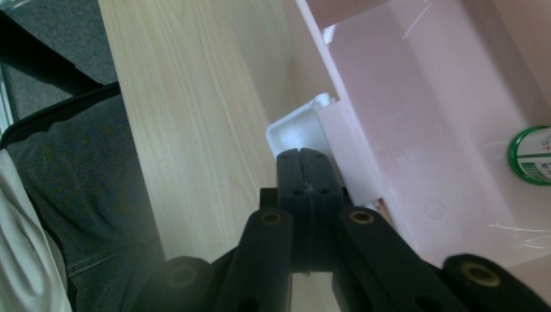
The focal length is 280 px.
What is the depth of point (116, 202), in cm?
31.4
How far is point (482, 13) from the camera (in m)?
0.200
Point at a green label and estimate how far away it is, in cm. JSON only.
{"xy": [533, 156], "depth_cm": 17.0}
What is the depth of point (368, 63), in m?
0.209
